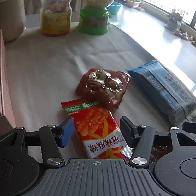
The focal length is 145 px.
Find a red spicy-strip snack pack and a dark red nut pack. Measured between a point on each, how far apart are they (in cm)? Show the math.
Red spicy-strip snack pack: pixel (99, 129), depth ~ 17.2 cm
Dark red nut pack: pixel (103, 87), depth ~ 21.7 cm
Difference across the image ~ 5.1 cm
Depth difference = 21.7 - 17.2 = 4.5 cm
Total distance = sqrt(difference across the image**2 + depth difference**2) = sqrt(5.1**2 + 4.5**2) = 6.8 cm
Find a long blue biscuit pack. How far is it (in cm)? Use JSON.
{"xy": [164, 90], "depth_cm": 23.0}
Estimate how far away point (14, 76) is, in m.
0.22
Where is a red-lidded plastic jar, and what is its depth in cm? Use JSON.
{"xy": [56, 7], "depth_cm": 28.7}
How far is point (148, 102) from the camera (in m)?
0.23
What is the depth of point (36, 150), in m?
0.14
